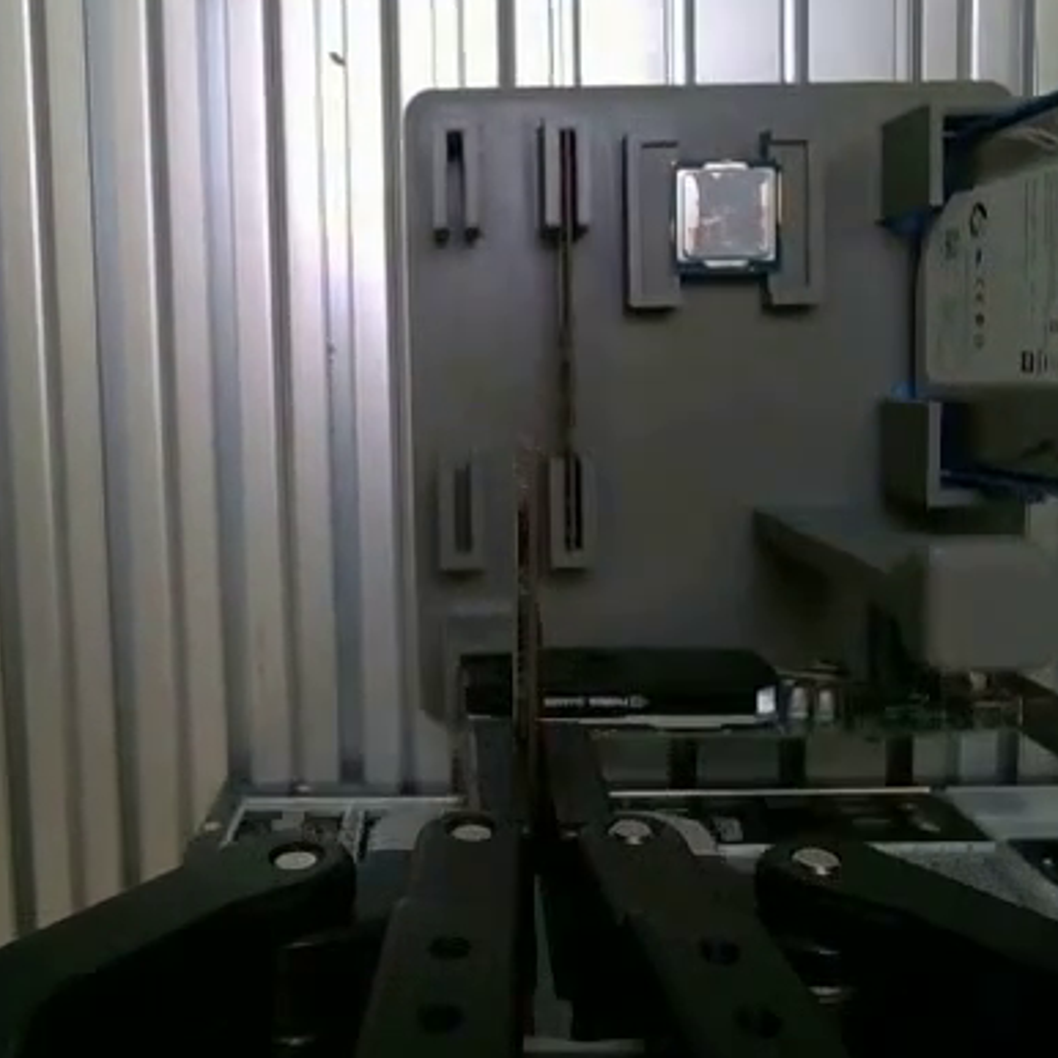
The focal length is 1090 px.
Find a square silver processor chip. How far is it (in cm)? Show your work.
Pixel: (730, 201)
Endpoints: (727, 163), (727, 269)
Span in pixels = 269 − 163 = 106 px
Physical span ≈ 3.4 cm
Distance = focal length × physical span / span in pixels = 1090 × 3.4 / 106 = 35.0 cm
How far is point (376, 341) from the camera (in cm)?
37.1
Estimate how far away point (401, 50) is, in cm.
36.4
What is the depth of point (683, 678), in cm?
31.0
